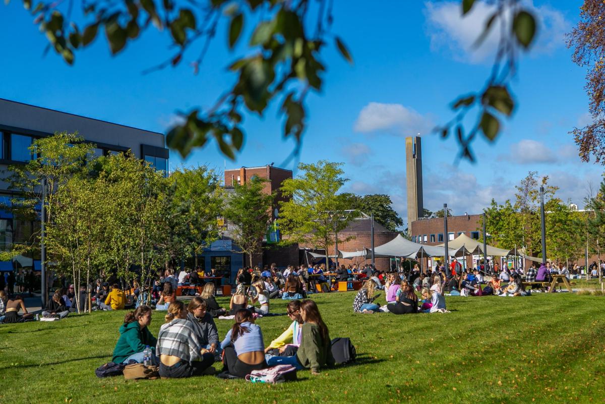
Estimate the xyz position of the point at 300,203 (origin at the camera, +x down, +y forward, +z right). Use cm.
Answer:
(8, 5238, -18)

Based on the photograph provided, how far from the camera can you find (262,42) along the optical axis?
7.17ft

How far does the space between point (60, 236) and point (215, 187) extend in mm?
26189

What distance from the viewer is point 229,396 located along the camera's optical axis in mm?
8664

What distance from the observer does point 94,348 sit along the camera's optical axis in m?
14.2

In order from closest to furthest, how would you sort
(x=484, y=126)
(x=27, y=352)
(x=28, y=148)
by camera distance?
1. (x=484, y=126)
2. (x=27, y=352)
3. (x=28, y=148)

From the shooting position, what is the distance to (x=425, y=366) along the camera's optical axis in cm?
1060

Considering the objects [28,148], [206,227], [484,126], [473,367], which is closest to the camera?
[484,126]

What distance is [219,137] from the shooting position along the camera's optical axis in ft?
9.16

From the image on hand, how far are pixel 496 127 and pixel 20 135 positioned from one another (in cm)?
4745

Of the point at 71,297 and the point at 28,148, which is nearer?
the point at 71,297

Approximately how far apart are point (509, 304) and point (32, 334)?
52.7 feet

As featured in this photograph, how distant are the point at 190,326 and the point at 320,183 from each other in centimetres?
4197

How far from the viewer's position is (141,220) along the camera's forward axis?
953 inches

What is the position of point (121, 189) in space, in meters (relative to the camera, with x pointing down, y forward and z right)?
(-0.48, 24.92, -6.95)

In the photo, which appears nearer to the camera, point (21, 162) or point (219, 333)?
point (219, 333)

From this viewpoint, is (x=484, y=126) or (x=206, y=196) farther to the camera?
(x=206, y=196)

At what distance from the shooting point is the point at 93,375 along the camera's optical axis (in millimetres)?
10797

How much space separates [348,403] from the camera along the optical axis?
8.14 metres

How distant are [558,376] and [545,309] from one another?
12.6 m

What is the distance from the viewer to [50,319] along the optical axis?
2150 centimetres

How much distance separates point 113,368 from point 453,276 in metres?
24.9

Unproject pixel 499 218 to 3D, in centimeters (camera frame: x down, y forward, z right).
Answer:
(156, 6094, 1850)
